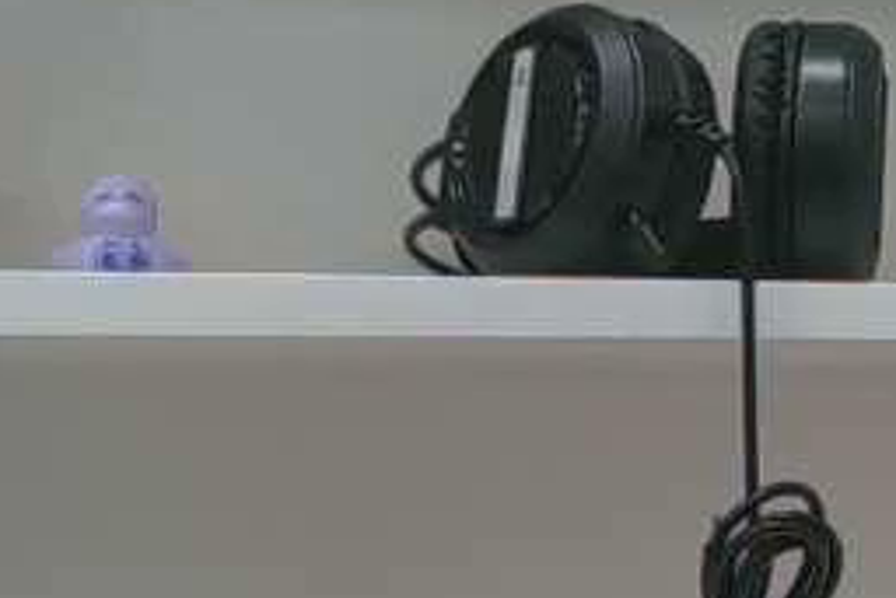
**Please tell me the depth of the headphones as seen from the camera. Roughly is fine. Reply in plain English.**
Depth: 44 cm.

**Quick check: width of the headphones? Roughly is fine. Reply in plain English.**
I'd estimate 8 cm.

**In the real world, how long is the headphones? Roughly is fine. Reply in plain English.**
Approximately 16 cm.

